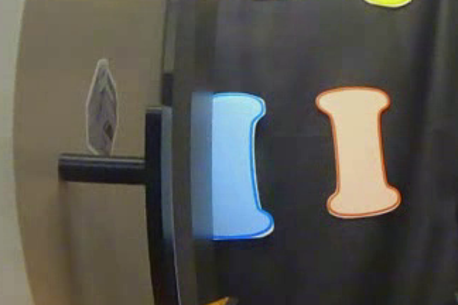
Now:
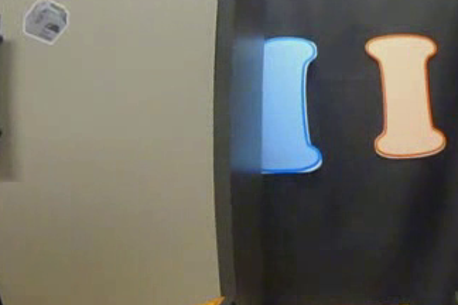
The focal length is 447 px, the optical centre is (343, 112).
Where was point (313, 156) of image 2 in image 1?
[263, 220]
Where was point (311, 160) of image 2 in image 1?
[262, 225]
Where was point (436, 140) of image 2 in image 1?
[390, 197]
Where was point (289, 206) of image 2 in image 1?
[241, 274]
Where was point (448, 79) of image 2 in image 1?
[402, 133]
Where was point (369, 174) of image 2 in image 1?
[323, 236]
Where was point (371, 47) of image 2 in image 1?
[322, 101]
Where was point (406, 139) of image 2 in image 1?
[360, 197]
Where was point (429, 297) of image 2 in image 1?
out of view
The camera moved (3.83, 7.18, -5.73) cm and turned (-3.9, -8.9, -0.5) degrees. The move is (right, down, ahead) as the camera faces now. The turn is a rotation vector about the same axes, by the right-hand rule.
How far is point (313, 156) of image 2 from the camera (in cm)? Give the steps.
Match in image 1: (263, 220)
Lens distortion: too large to triangulate
Estimated depth ≈ 89.2 cm
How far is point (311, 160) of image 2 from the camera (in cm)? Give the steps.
Match in image 1: (262, 225)
Lens distortion: too large to triangulate
Estimated depth ≈ 88.9 cm
